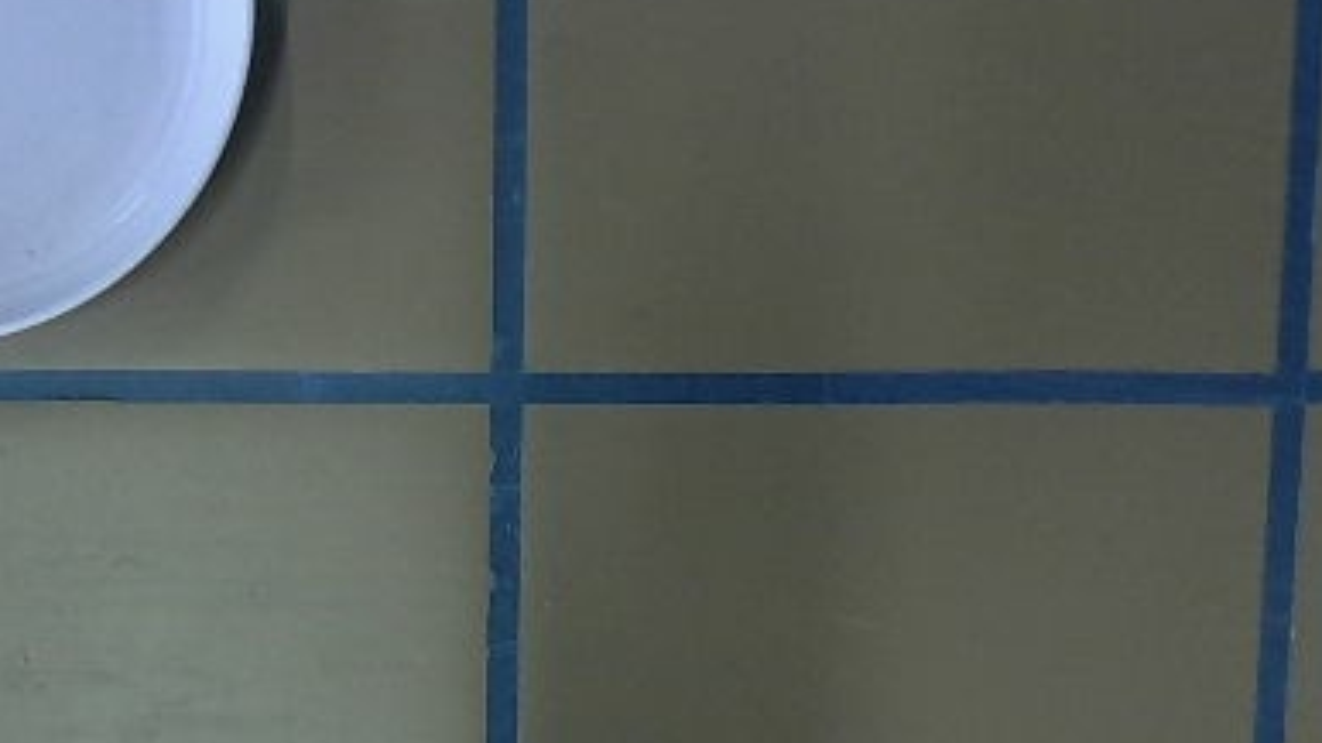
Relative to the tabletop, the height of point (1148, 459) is 0 cm.
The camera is 49 cm above the tabletop.
